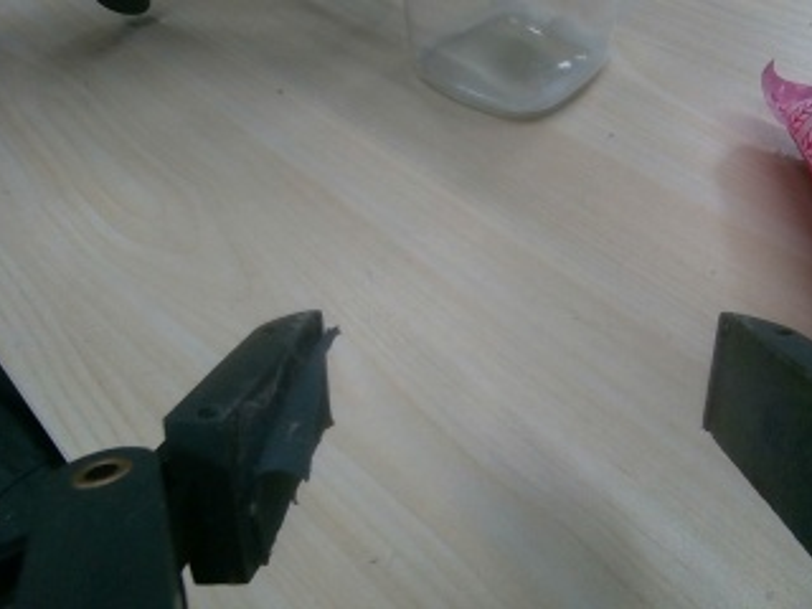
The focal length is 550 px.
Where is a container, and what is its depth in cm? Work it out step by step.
Pixel: (508, 54)
Opposite edges: (414, 58), (607, 58)
Apparent size = 607 − 414 = 193 px
Real size ≈ 8.4 cm
Distance = focal length × real size / apparent size = 550 × 8.4 / 193 = 23.9 cm
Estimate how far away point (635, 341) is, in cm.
16.2
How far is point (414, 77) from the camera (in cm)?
23.5
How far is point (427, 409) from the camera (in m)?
0.152
